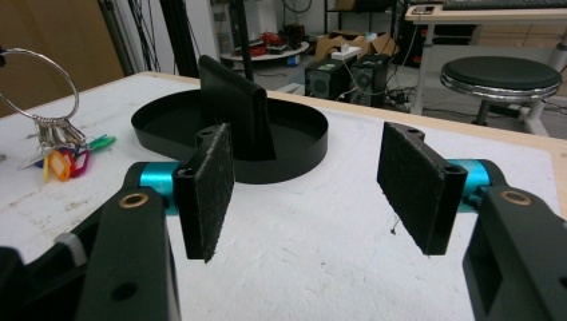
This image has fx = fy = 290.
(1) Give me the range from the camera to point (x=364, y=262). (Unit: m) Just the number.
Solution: 0.221
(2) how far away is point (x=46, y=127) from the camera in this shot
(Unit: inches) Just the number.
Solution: 14.5
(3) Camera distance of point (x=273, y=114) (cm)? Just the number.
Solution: 43.7
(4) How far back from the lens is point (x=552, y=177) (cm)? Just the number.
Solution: 28.9
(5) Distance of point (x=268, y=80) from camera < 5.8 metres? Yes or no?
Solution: Yes
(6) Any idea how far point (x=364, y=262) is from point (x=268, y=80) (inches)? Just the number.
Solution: 100.4
